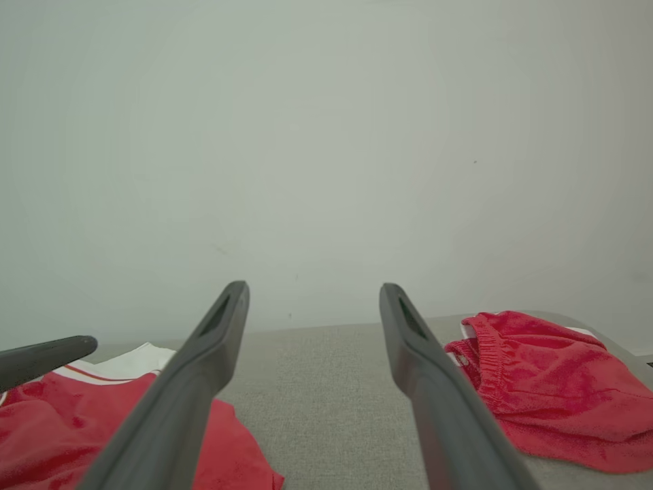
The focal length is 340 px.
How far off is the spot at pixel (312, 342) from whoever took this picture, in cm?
43.9
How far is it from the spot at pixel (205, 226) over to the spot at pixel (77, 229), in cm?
29.1
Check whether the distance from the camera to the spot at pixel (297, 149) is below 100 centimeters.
Yes.
